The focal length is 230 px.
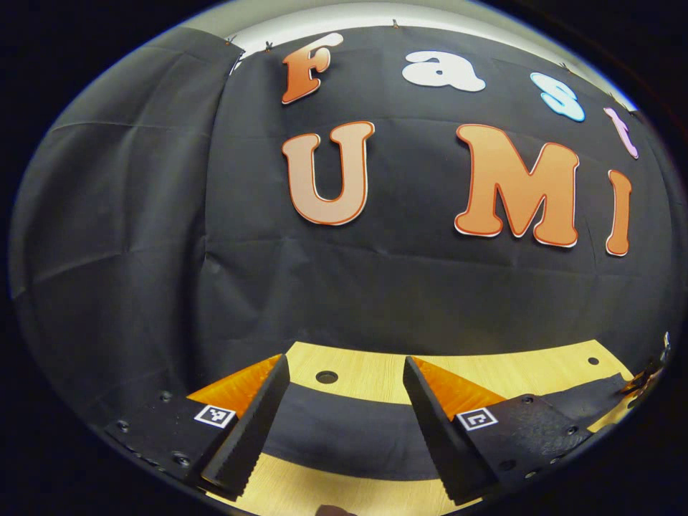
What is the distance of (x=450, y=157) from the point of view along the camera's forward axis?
0.463m

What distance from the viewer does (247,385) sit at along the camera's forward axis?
0.095 m

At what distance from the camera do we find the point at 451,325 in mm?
573

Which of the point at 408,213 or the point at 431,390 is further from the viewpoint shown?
the point at 408,213

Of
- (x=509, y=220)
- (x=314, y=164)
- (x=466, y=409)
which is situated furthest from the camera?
(x=314, y=164)

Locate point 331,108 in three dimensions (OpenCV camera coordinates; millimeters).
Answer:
(-40, -501, 541)

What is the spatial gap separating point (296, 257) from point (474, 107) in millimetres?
725

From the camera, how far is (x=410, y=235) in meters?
0.557

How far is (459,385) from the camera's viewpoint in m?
0.093

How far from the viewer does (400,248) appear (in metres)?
0.576

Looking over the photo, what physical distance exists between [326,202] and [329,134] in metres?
0.231

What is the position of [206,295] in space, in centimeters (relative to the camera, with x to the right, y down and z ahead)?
(-48.1, 14.6, 69.0)

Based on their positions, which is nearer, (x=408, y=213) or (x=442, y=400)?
(x=442, y=400)

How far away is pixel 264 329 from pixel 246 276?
229 millimetres

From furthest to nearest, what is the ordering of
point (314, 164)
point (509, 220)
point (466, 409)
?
point (314, 164)
point (509, 220)
point (466, 409)

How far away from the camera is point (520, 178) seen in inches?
15.56

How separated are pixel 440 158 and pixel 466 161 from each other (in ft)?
0.213

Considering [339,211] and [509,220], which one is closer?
[509,220]

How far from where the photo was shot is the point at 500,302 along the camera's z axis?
1.645ft

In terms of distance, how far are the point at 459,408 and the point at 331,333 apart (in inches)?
27.91

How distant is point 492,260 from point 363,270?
0.349 meters

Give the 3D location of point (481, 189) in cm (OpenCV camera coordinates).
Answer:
(32.6, -18.7, 45.1)

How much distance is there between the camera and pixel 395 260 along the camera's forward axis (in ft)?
1.932
